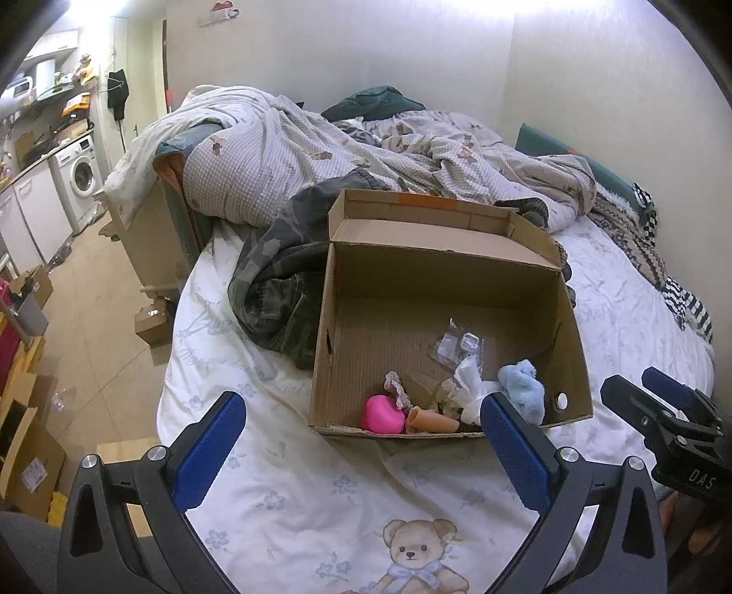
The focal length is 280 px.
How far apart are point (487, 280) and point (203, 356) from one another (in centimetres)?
37.4

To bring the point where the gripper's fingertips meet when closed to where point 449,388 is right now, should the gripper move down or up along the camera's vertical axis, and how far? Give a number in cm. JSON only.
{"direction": "down", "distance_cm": 4.7}

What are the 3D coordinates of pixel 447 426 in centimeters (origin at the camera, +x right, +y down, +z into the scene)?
(8.5, 11.7, 25.8)

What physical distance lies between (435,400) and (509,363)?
12.7cm

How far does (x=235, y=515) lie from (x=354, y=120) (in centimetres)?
138.1

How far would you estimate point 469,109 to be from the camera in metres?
1.38

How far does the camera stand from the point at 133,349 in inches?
33.20

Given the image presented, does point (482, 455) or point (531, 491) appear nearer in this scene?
point (531, 491)

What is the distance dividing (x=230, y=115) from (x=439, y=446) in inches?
35.63

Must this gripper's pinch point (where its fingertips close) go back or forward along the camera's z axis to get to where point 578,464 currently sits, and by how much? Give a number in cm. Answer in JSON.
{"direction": "back", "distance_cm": 7.7}

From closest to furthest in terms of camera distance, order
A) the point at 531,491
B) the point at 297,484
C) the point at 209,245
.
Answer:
the point at 531,491
the point at 297,484
the point at 209,245

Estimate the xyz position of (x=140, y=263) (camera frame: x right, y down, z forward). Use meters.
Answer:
(-0.788, -0.167, 0.761)

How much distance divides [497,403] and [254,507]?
25.2cm

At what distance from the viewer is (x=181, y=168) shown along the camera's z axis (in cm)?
39.1

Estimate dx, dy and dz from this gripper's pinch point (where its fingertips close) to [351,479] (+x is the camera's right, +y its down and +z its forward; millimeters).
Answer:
(-12, 132, 114)

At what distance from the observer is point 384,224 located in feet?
1.33

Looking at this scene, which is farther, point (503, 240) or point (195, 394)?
point (503, 240)

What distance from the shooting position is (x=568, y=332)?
0.870 ft

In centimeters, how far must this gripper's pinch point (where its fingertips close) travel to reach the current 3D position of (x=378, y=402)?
14.6

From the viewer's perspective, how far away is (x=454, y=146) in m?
0.56

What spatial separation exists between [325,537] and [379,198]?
1.498ft

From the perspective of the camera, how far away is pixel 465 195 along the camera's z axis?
502 millimetres

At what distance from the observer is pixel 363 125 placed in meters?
1.14

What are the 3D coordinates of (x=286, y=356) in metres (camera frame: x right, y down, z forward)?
(-0.096, 0.058, 0.343)

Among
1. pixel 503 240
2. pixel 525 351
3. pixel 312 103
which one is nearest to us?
pixel 525 351

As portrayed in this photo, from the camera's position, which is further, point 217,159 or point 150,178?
point 150,178

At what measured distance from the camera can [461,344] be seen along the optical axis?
1.107ft
